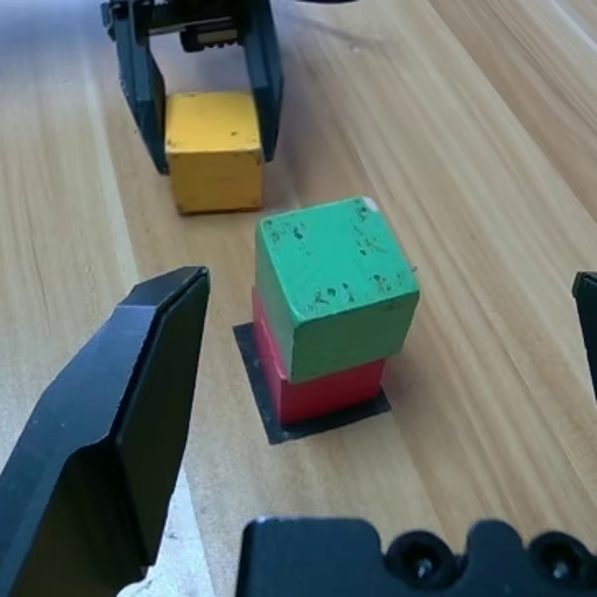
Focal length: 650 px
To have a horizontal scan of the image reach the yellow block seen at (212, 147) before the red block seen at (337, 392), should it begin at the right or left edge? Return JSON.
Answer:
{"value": "left"}
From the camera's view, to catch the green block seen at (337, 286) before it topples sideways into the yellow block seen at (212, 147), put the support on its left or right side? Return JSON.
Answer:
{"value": "left"}
